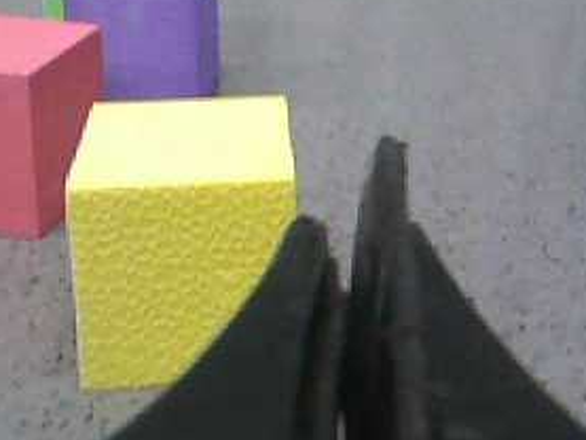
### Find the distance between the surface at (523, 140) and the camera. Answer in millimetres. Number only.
450

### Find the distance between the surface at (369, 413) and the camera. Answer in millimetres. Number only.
96

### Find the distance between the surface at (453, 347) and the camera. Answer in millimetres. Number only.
86

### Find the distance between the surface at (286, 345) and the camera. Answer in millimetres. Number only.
88

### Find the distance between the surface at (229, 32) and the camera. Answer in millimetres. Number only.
607

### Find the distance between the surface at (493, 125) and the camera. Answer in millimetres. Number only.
466

